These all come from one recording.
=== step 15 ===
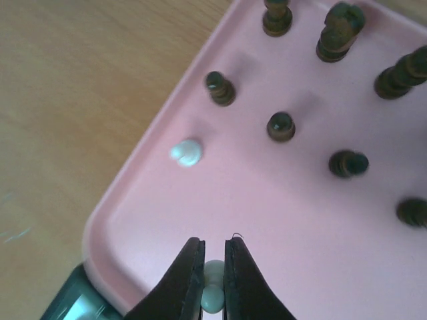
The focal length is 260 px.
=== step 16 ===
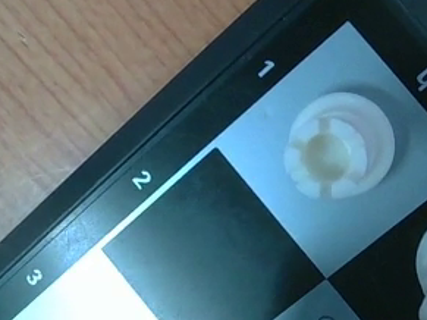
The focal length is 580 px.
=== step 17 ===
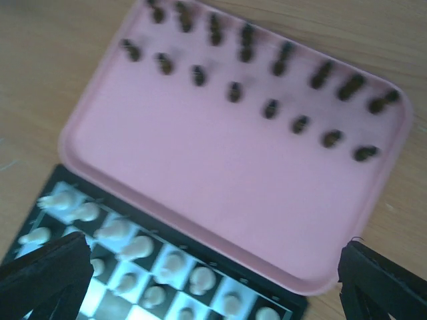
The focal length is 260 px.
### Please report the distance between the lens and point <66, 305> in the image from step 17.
8.1 cm.

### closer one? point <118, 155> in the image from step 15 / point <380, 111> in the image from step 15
Point <380, 111> in the image from step 15.

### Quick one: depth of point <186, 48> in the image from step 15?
17.0 cm.

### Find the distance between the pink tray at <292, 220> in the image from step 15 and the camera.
14.9 cm.

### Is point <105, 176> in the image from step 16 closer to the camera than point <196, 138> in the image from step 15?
Yes.

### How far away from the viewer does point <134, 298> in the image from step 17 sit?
24.3 cm.

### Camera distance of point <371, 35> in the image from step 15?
14.3 cm.

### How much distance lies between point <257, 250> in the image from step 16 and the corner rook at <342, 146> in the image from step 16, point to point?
3.8 cm.

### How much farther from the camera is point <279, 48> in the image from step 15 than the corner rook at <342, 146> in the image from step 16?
8.0 cm.

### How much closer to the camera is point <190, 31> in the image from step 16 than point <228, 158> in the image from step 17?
14.3 cm.

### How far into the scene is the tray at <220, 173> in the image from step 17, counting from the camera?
26.6 cm.

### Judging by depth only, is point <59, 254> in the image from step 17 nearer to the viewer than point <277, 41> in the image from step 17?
Yes.

